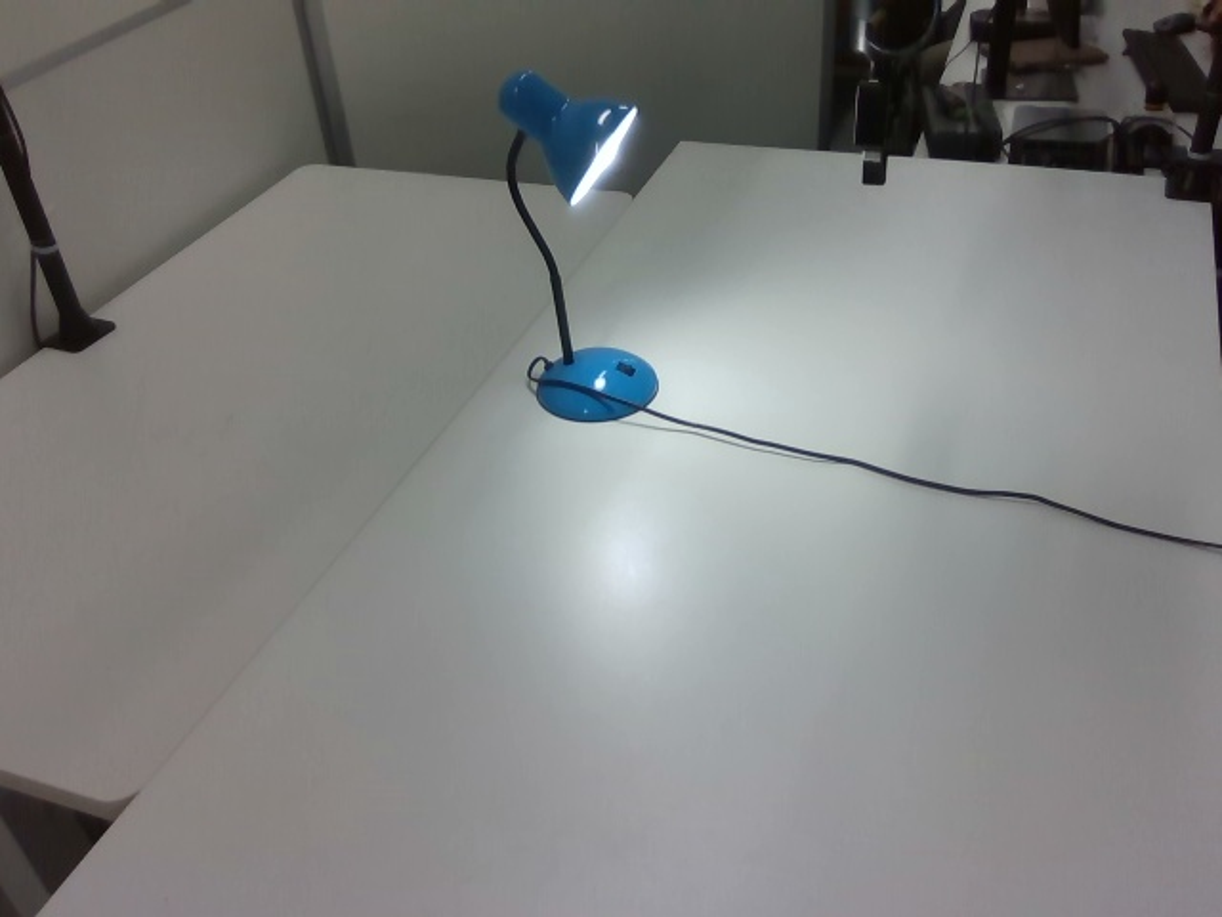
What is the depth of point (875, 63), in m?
1.05
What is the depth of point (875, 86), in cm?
103.4
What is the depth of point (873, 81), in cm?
104.9
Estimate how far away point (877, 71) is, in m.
1.05
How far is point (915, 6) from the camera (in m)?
1.02
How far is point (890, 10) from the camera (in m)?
1.02
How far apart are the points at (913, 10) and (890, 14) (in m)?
0.02
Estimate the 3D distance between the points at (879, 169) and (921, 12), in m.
0.14
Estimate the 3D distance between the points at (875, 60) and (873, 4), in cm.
4.9
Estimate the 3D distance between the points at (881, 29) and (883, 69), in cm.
3.6
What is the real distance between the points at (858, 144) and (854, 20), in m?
0.11
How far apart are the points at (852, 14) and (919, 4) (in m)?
0.06
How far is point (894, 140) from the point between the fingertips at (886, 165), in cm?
4.4
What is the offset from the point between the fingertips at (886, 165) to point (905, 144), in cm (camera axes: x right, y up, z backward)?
2.5, 2.7, -2.4
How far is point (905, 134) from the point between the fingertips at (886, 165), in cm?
4.6
